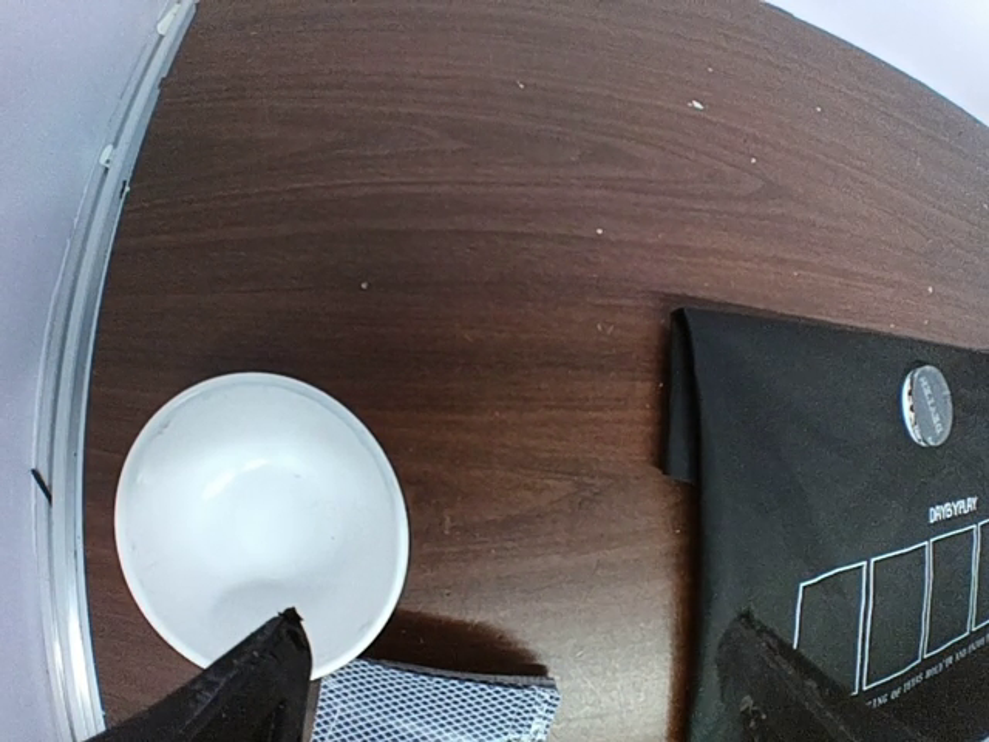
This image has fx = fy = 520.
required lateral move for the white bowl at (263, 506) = left
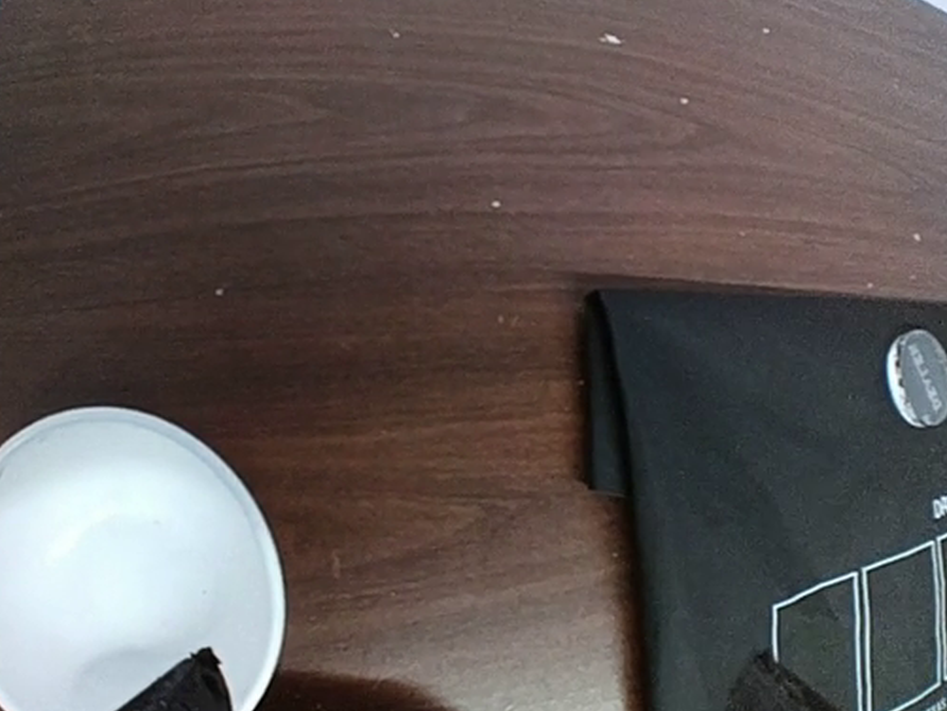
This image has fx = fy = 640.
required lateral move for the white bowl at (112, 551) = left
